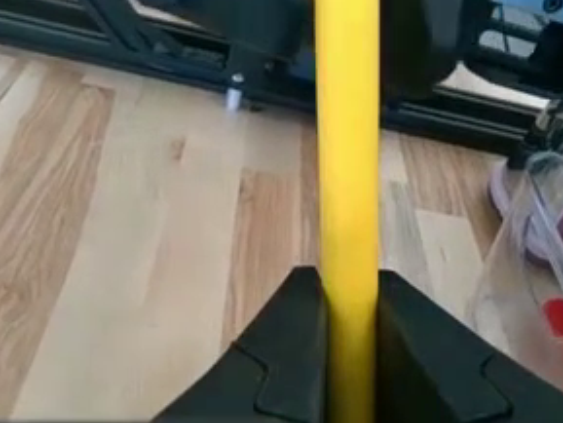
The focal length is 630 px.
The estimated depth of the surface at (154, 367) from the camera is 0.32 m.
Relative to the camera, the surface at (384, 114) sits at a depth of 0.54 m.
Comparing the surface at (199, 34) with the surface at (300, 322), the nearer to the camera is the surface at (300, 322).
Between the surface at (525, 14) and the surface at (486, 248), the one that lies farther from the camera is the surface at (486, 248).
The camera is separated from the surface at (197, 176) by 0.44 m.
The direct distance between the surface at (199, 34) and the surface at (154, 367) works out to 0.34 m.
